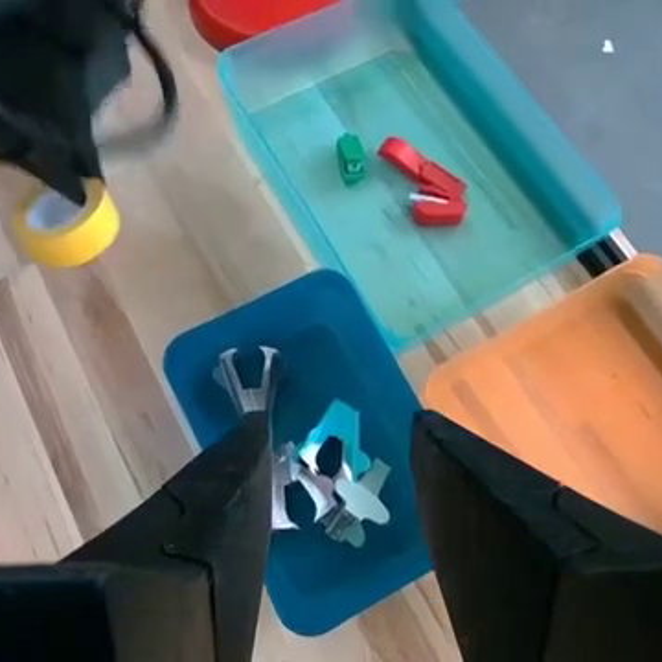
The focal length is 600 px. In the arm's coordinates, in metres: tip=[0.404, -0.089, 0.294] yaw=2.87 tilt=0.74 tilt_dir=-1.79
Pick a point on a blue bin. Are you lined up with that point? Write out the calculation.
Blue bin: pixel (217, 359)
Spot straight below the gripper: (332, 529)
Error right in the image ~ -0.074 m
Error up in the image ~ 0.107 m
Image right, in the arm's axes = (cos(yaw), sin(yaw)) = (cos(2.87), sin(2.87)) = (-0.963, 0.268)
Image up, in the arm's axes = (-sin(yaw), cos(yaw)) = (-0.268, -0.963)
Move = error right * image right + error up * image up = -0.074 * (-0.963, 0.268) + 0.107 * (-0.268, -0.963) = (0.043, -0.123) m
Goal = tip + move = (0.404, -0.089) + (0.043, -0.123) = (0.447, -0.212) m
Distance to move = sqrt(0.043**2 + (-0.123)**2) = 0.130 m
Lined up (within 0.02 m)? 0.130 >= 0.02, so no
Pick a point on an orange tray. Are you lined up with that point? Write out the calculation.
Orange tray: pixel (613, 405)
Spot straight below the gripper: (332, 529)
Error right in the image ~ 0.197 m
Error up in the image ~ 0.082 m
Image right, in the arm's axes = (cos(yaw), sin(yaw)) = (cos(2.87), sin(2.87)) = (-0.963, 0.268)
Image up, in the arm's axes = (-sin(yaw), cos(yaw)) = (-0.268, -0.963)
Move = error right * image right + error up * image up = 0.197 * (-0.963, 0.268) + 0.082 * (-0.268, -0.963) = (-0.212, -0.026) m
Goal = tip + move = (0.404, -0.089) + (-0.212, -0.026) = (0.192, -0.115) m
Distance to move = sqrt((-0.212)**2 + (-0.026)**2) = 0.214 m
Lined up (within 0.02 m)? 0.214 >= 0.02, so no
